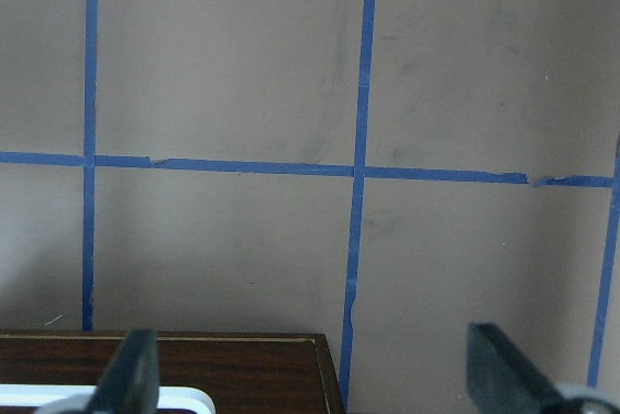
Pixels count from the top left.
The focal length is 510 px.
Input: How far does the arm still need to advance before the fingertips are even with the white handle at 184,398? (Unit: inches) Return JSON.
Output: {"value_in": 5.6}
Input: Tell me if the white handle at 184,398 is further right than the fingers. Return JSON.
Output: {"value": false}
